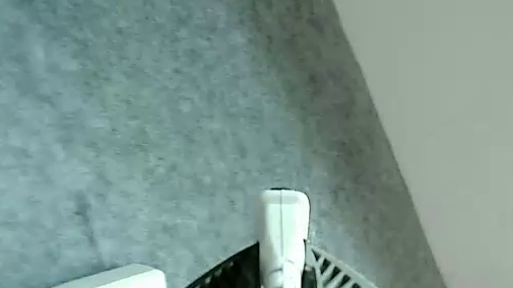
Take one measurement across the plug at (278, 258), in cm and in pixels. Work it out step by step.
True span: about 1.2 cm
Edges: (259, 258), (304, 258)
Apparent span = 304 - 259 = 45 px
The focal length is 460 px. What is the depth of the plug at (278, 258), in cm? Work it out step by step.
Distance from the camera = focal length * true span / apparent span = 460 * 1.2 / 45 = 12.3 cm
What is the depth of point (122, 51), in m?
0.194
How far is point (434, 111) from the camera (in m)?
0.357
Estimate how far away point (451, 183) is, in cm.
40.2
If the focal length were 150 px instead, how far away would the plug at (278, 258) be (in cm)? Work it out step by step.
Distance from the camera = focal length * true span / apparent span = 150 * 1.2 / 45 = 4.0 cm
